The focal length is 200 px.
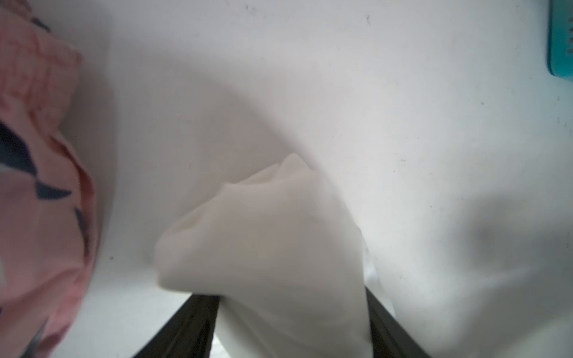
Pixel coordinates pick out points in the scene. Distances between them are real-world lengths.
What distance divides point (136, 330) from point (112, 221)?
0.06m

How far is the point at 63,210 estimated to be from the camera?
82 millimetres

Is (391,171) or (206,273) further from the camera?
(391,171)

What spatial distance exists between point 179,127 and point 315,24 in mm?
109

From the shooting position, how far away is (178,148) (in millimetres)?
110

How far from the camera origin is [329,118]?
0.14 m

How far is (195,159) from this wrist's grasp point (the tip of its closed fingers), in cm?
7.9

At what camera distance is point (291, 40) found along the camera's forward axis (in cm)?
13.0

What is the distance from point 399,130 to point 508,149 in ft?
0.51

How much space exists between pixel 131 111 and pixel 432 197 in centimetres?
22.7

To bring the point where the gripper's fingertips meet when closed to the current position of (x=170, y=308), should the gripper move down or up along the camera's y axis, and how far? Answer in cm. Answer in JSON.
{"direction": "down", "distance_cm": 1.9}

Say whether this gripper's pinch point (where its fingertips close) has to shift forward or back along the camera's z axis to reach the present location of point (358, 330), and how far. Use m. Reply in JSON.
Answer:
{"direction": "back", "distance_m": 0.020}

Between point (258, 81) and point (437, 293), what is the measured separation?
22.6 centimetres

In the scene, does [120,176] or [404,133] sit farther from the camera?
[404,133]

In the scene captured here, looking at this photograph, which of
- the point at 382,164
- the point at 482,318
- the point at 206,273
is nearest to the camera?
the point at 206,273

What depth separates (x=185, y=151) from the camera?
0.11 metres

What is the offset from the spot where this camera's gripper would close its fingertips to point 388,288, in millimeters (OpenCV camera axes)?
(85, 35, 68)

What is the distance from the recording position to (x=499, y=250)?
212mm

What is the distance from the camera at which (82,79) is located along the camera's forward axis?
3.78 inches

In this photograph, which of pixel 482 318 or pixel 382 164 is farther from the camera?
pixel 482 318

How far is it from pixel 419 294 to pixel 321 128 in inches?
6.35

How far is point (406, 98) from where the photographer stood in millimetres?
164

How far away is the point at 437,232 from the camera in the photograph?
0.18 metres

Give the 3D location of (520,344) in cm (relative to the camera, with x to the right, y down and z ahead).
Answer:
(27.5, 18.3, 23.2)

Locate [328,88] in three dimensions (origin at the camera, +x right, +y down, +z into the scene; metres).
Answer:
(0.031, -0.057, 0.140)

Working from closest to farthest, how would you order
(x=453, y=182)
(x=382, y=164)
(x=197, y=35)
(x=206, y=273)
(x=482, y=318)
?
(x=206, y=273), (x=197, y=35), (x=382, y=164), (x=453, y=182), (x=482, y=318)

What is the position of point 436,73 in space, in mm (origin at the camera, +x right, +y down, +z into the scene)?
(134, -84, 175)
